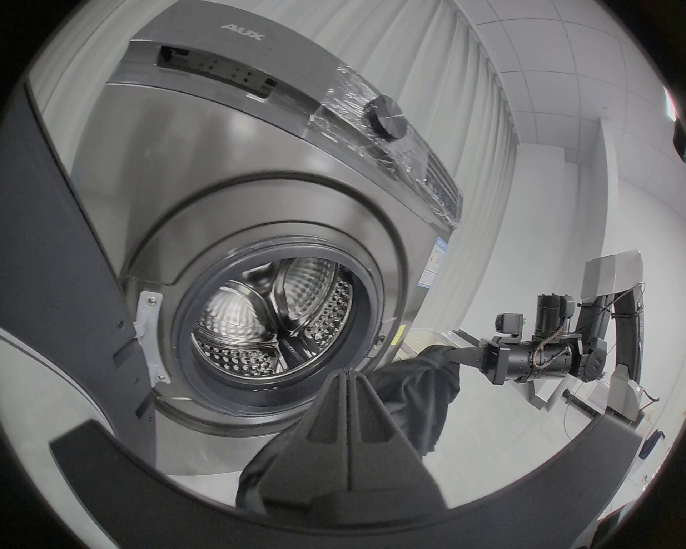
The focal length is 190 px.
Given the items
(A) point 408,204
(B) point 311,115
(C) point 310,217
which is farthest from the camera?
(A) point 408,204

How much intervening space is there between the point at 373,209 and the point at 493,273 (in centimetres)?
233.1

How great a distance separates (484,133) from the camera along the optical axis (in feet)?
3.391

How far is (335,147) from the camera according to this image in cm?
19.2

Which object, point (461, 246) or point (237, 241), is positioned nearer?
point (237, 241)

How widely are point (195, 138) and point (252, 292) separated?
453 mm

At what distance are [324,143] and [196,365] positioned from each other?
341 millimetres

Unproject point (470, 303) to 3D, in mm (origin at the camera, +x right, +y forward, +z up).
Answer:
(1523, 1927, -346)

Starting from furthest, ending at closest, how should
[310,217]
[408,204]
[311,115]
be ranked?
[408,204], [310,217], [311,115]

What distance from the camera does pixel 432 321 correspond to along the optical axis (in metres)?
1.562

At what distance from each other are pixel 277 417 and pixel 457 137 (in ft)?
5.092

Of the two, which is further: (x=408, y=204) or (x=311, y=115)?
(x=408, y=204)

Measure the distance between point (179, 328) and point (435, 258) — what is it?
494mm

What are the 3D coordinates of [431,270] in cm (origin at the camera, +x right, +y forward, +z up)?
(21.7, 42.5, 1.0)

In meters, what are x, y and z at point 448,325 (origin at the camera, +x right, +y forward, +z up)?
(1.150, 1.809, -0.547)

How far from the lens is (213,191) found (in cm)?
15.0

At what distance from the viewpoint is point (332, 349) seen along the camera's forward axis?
1.383 ft

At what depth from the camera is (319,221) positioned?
0.761 feet

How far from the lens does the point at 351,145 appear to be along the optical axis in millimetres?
199

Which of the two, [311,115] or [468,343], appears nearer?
[311,115]

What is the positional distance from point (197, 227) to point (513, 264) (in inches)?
101.56

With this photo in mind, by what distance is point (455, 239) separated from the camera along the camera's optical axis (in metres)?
1.257

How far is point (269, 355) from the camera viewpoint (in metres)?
0.546
